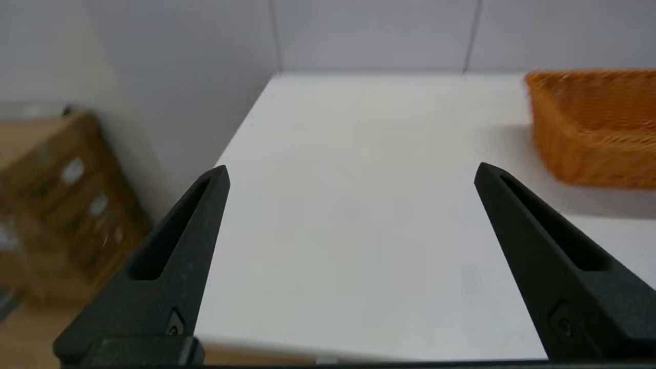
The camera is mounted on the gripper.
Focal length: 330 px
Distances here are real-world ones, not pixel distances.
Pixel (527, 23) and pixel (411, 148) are 14.6 inches apart.
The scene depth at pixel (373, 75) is 27.8 inches.
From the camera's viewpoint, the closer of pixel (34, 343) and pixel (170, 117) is pixel (170, 117).
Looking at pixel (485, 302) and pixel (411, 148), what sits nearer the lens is pixel (485, 302).
